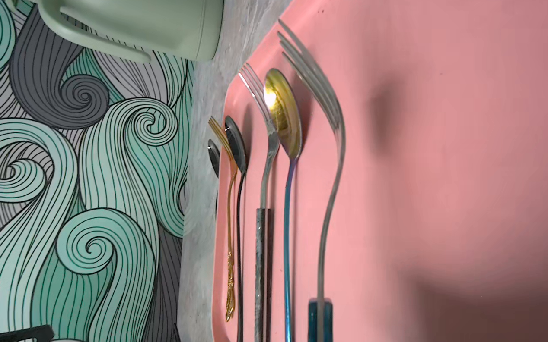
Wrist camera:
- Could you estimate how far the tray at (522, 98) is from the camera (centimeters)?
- Approximately 6.4 centimeters.
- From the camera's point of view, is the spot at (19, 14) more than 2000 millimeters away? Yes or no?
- no
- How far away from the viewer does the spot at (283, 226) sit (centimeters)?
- Roughly 17.7 centimeters.
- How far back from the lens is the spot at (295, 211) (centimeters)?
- 17.4 centimeters from the camera.
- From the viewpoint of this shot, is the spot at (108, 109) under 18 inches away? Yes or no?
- no
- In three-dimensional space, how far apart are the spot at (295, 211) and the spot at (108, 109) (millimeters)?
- About 701 millimeters.
